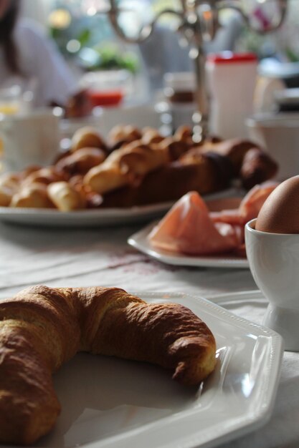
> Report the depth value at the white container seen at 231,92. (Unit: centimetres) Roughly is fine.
I'd say 164 centimetres.
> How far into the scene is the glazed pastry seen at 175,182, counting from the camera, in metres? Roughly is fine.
I'd say 1.27 metres.
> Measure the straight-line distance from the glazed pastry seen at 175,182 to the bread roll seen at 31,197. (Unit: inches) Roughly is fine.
Best guess: 7 inches.
